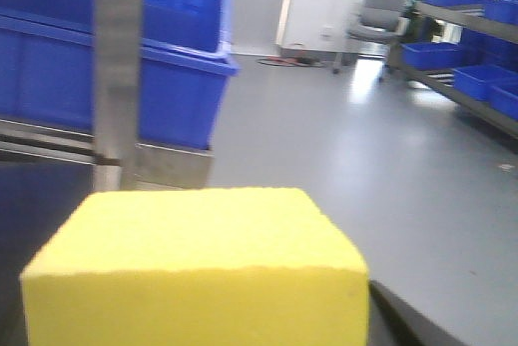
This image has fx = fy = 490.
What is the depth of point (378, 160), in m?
2.739
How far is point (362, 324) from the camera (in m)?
0.080
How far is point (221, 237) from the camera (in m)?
0.083
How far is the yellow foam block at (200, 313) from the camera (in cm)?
7.6
